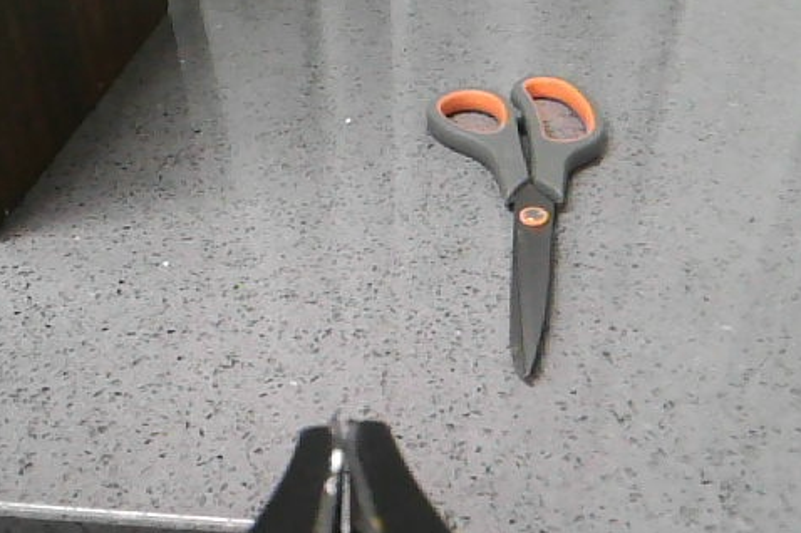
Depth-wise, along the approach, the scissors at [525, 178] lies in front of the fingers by 9.1 inches.
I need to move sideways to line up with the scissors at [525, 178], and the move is 3.1 inches right.
